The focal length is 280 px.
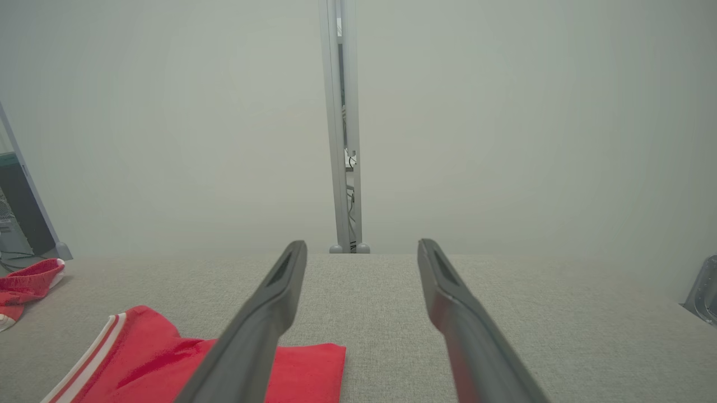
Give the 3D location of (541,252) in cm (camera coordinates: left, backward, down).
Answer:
(-46.4, -70.7, 7.1)

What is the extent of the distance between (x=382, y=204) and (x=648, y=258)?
69.2 cm

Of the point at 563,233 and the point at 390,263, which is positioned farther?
the point at 563,233

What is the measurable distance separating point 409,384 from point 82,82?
1004 millimetres

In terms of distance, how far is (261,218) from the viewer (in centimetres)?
75.7

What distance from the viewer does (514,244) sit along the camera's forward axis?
2.337 ft

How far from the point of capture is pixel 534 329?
27.4 centimetres

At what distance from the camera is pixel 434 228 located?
2.370ft

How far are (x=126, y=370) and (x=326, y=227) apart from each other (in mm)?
557

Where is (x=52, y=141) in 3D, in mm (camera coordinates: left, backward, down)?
(861, -734, -233)

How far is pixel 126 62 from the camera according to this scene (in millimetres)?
647

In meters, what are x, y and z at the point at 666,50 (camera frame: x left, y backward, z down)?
(-0.630, -0.533, -0.360)

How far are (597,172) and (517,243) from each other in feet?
0.779

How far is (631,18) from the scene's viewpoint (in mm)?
522

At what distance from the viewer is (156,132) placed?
70.1 centimetres

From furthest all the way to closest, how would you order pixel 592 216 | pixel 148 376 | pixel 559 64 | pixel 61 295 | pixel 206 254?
pixel 206 254, pixel 592 216, pixel 559 64, pixel 61 295, pixel 148 376

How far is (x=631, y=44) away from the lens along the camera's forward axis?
1.764 feet

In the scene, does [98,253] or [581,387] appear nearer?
[581,387]

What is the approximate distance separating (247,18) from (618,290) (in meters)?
0.821

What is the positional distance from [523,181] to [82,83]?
1.127 m

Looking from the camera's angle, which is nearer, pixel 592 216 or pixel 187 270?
pixel 187 270

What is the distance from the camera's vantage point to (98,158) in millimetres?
740

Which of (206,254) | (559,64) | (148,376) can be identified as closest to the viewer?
(148,376)
